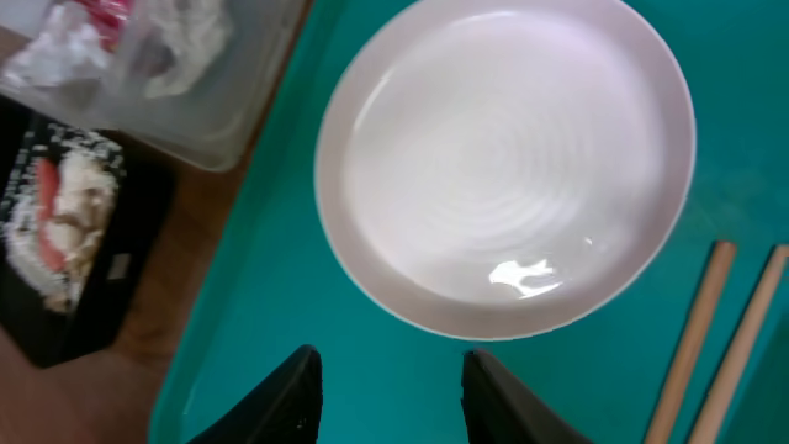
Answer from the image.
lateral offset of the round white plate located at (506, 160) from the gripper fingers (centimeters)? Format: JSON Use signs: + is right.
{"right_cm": 6.0}

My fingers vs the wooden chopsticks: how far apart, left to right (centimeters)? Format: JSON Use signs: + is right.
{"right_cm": 12.9}

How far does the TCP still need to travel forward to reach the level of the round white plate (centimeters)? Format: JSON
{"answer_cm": 13.3}

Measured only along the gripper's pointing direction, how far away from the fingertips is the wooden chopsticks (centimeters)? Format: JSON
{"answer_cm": 6.2}

